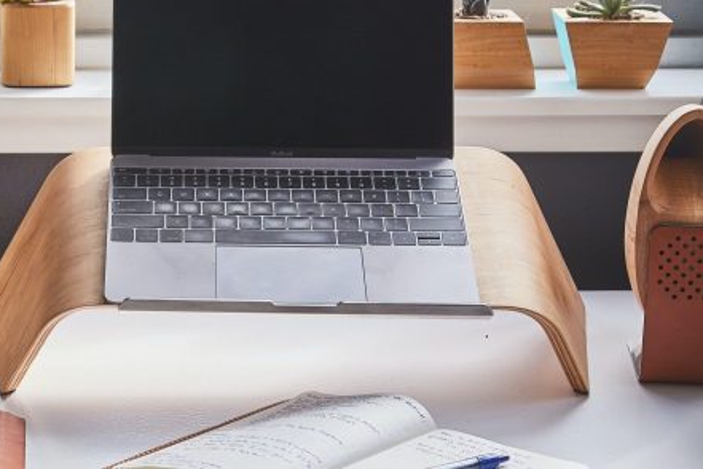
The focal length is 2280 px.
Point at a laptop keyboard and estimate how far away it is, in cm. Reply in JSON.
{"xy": [287, 206], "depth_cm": 179.7}
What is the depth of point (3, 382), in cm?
175.9
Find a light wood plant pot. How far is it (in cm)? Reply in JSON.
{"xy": [611, 48], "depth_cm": 207.2}
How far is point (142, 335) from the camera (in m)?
1.902
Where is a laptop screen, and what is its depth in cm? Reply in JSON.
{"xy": [281, 42], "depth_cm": 185.8}
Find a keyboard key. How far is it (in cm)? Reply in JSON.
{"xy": [274, 236], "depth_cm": 176.7}
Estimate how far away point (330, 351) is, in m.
1.868
